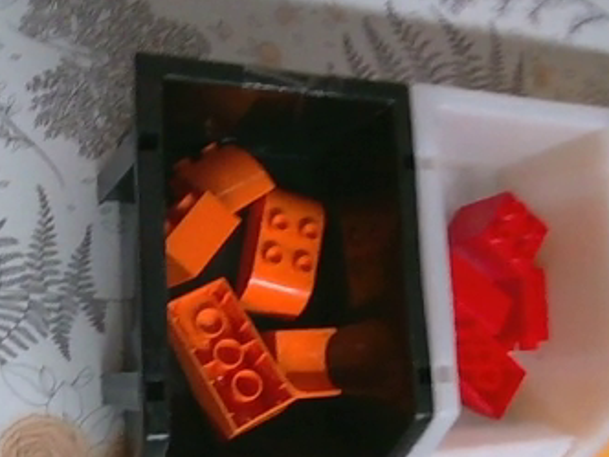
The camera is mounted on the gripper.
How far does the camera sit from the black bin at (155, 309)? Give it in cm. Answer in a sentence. The picture puts the black bin at (155, 309) at a depth of 24.6 cm.
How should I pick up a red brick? Reach in from above and grip opposite sides
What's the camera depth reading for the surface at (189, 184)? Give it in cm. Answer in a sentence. The depth of the surface at (189, 184) is 31.8 cm.
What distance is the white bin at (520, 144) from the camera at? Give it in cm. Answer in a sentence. In camera coordinates, the white bin at (520, 144) has a depth of 37.8 cm.
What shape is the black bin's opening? Roughly rectangular
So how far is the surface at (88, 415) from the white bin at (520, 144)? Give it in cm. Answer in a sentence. The real-world distance between the surface at (88, 415) and the white bin at (520, 144) is approximately 24.9 cm.
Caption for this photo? Toy bricks sorted by colour into bins
